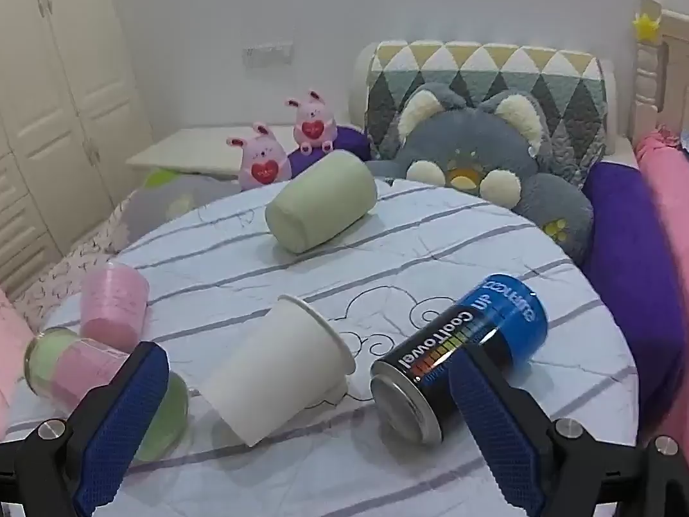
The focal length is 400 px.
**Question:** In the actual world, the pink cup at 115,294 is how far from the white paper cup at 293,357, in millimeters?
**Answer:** around 188 mm

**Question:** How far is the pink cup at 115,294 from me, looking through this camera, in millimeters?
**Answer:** around 324 mm

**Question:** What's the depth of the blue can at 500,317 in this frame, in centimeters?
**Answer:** around 21.6 cm

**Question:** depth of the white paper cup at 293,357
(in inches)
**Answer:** around 9.2 in

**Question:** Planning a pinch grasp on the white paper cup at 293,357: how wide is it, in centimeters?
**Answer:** around 5.7 cm

